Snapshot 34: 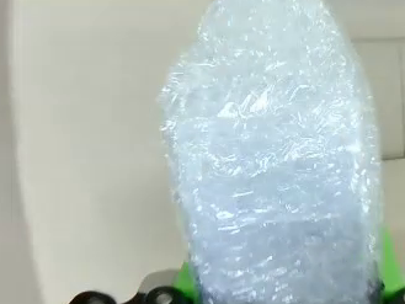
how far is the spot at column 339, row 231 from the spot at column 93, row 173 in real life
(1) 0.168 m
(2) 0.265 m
1
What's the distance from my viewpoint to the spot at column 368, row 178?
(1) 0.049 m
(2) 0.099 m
2
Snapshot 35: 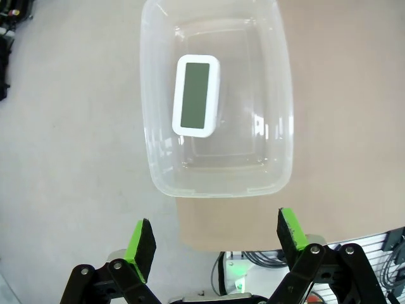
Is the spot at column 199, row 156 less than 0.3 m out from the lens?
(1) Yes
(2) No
2
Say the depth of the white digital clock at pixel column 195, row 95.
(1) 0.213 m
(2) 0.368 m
2
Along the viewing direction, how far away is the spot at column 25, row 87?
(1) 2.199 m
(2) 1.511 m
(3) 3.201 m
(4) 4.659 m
2
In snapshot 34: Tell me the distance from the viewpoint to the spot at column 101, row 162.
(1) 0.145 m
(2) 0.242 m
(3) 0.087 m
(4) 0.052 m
2
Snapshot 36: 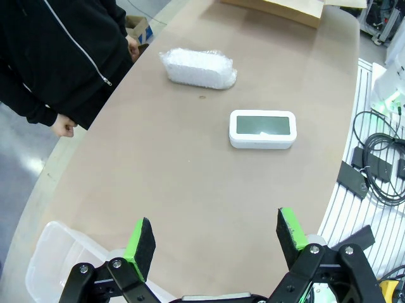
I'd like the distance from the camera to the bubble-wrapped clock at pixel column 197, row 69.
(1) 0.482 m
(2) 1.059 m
1
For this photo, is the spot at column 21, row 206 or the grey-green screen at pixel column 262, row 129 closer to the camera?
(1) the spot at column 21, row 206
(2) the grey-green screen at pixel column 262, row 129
2
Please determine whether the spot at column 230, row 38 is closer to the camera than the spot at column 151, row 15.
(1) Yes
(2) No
1
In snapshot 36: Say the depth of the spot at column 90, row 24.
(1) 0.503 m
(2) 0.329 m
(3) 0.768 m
1
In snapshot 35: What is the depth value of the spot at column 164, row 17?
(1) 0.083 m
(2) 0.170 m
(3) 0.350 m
3
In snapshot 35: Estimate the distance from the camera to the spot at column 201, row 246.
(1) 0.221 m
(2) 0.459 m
2
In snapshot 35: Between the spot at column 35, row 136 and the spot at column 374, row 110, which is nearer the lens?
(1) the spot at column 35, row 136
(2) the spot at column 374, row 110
2
